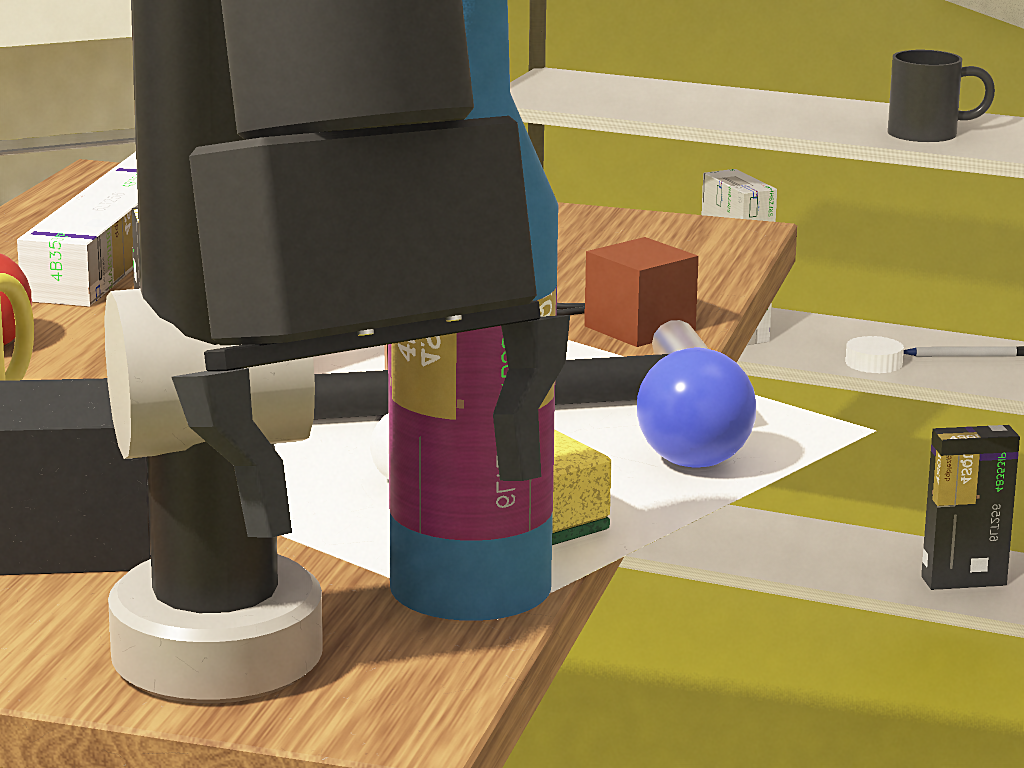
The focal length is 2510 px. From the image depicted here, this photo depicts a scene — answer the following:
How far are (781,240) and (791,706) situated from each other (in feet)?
3.030

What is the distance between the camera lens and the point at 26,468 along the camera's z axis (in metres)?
1.167

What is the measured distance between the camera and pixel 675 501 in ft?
4.188

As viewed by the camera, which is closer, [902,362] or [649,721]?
[649,721]

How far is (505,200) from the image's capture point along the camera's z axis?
2.460 feet

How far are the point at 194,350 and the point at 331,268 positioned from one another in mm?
330

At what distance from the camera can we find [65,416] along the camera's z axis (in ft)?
3.855

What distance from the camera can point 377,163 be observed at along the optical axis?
0.716 m

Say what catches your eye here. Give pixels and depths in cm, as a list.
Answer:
- ball (696, 407): 128.2 cm

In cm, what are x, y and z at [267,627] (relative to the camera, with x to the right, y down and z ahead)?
(-10.3, 10.3, 106.2)

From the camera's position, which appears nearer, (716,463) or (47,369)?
(716,463)

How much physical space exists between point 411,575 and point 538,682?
0.078 metres

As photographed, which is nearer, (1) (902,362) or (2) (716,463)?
(2) (716,463)

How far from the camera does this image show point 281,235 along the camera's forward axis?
693 mm

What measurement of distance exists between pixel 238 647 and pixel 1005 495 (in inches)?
70.04

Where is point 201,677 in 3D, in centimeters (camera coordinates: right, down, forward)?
(-13.1, 12.4, 105.9)

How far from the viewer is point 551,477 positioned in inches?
45.31

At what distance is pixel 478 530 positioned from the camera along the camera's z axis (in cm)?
112.9
